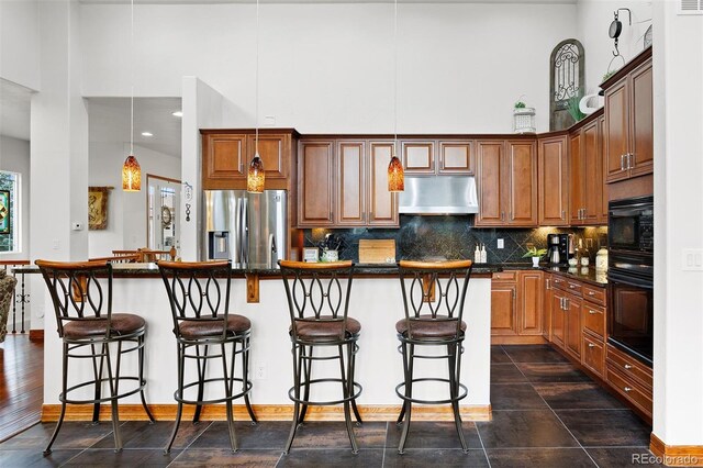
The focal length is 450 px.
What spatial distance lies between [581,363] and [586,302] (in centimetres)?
54

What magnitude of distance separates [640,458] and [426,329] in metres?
1.39

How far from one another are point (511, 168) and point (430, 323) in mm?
3229

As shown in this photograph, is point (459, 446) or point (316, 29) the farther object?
point (316, 29)

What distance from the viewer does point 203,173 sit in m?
5.00

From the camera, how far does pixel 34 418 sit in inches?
123

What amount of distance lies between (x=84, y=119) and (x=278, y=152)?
8.16 ft

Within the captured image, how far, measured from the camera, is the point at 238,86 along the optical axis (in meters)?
5.49

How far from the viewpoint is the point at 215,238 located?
4848 mm

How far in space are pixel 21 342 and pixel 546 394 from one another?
5642mm

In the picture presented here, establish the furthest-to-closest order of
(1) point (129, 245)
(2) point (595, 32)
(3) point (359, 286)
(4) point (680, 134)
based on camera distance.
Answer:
(1) point (129, 245) → (2) point (595, 32) → (3) point (359, 286) → (4) point (680, 134)

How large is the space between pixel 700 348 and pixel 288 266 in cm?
230

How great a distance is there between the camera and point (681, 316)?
7.98 ft

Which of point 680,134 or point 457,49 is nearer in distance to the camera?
point 680,134

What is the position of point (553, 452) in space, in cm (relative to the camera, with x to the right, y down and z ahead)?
(117, 127, 261)

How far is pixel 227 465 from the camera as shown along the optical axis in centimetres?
247

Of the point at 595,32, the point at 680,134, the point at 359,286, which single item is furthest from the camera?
the point at 595,32

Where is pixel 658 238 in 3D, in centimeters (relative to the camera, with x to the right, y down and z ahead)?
(174, 3, 254)

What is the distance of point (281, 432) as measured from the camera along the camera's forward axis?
2.88m

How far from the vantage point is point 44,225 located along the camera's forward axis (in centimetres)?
511

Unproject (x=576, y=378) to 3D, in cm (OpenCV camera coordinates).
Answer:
(195, 125, 388)

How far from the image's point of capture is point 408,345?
2982mm

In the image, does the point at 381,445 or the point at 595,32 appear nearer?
the point at 381,445
